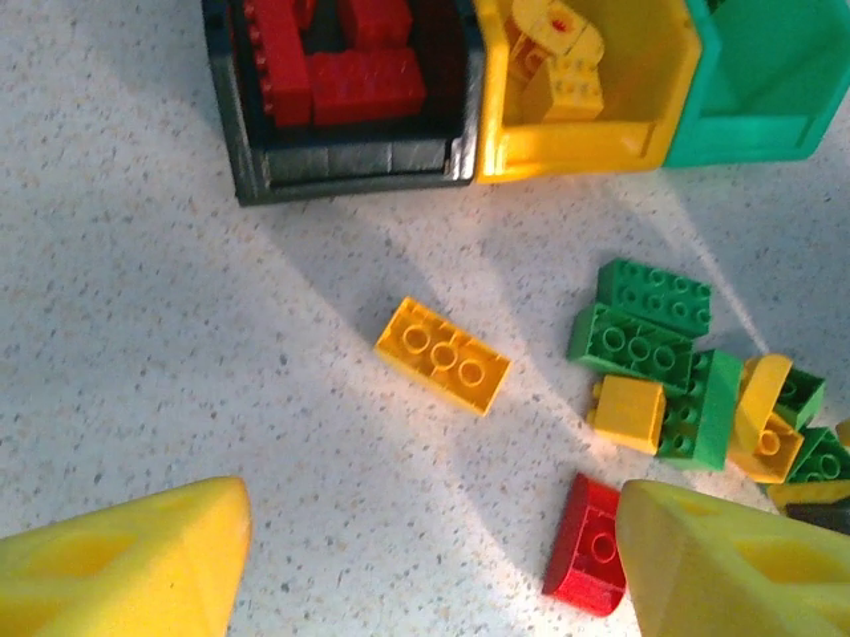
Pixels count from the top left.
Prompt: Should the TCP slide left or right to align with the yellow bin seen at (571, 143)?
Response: Right!

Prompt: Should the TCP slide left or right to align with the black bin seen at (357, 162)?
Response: Left!

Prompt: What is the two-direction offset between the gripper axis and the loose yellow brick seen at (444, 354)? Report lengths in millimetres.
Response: It's 5mm right and 62mm down.

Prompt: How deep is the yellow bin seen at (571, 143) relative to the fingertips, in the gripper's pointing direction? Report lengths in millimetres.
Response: 228mm forward.

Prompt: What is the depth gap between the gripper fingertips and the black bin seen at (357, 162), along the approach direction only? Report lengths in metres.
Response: 0.192m more.

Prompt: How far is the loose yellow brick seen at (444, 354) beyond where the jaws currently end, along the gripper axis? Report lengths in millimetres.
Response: 156mm.

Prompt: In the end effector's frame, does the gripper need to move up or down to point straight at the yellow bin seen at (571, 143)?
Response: Go up.

